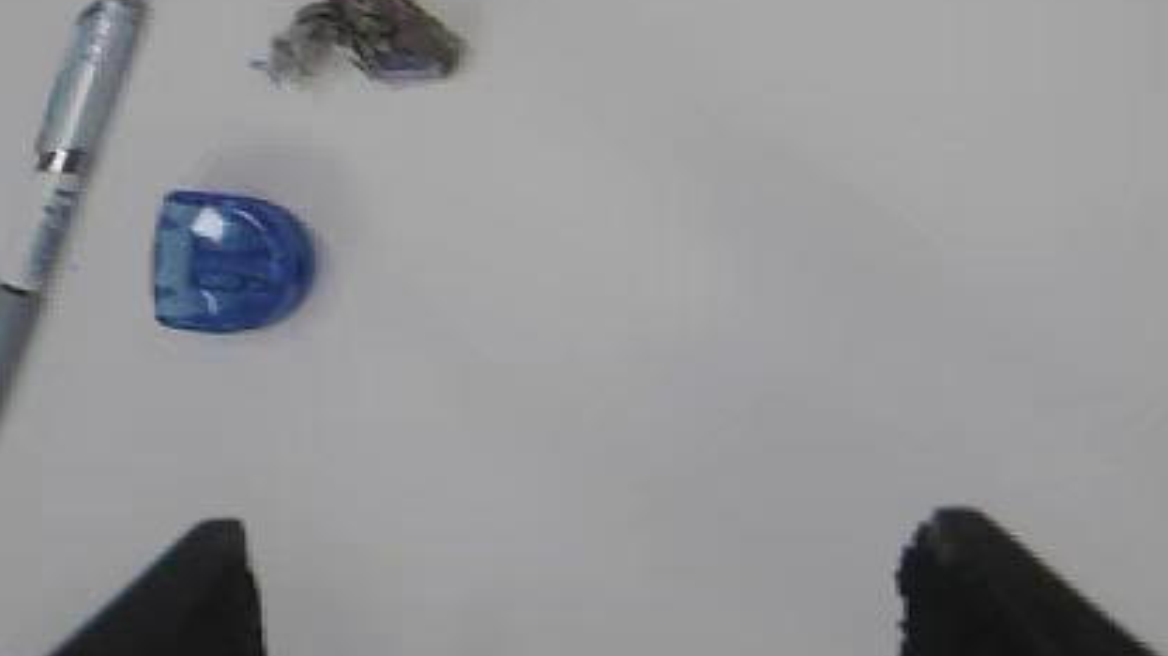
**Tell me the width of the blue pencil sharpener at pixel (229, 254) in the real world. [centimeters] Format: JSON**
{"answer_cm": 4.1}

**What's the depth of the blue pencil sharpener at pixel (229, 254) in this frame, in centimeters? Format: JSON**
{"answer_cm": 36.0}

